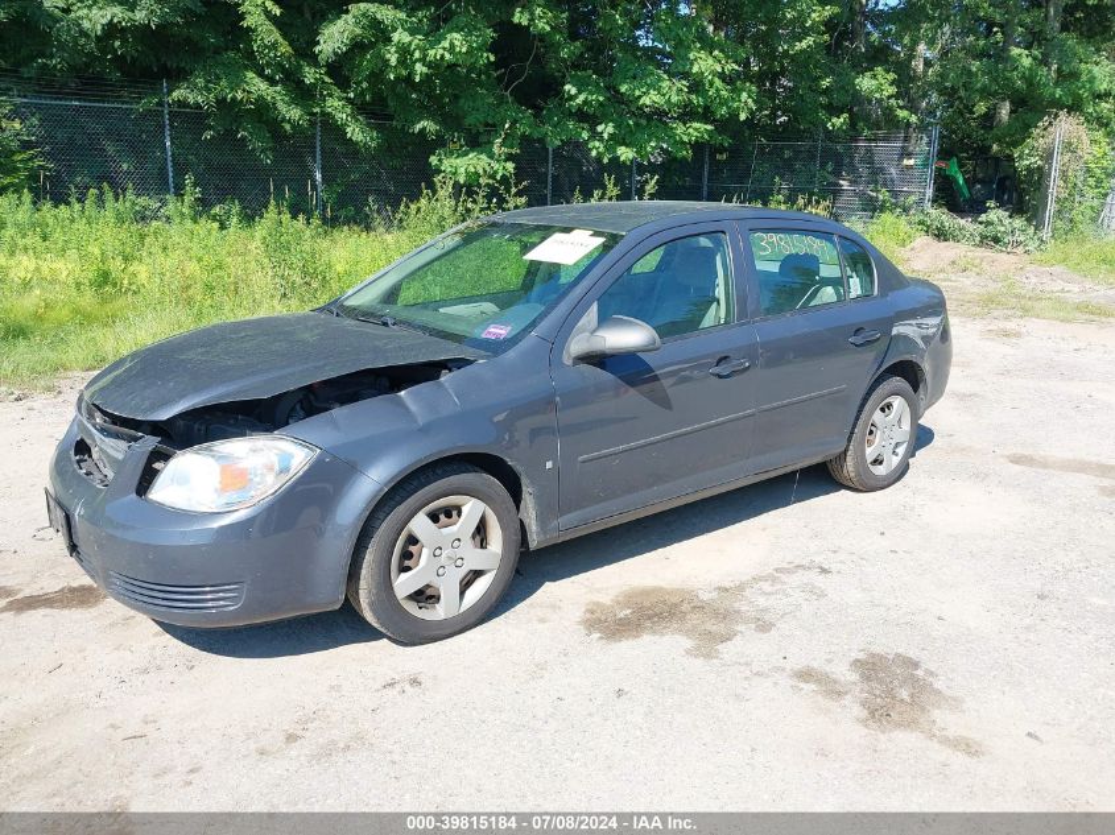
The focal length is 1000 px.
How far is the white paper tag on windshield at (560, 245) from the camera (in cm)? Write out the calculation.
Edges: (524, 259), (605, 239)
Real span ≈ 39.4 cm
Span in pixels = √((605 − 524)² + (259 − 239)²) = 83 px
Distance = focal length × real span / span in pixels = 1000 × 39.4 / 83 = 474.7 cm
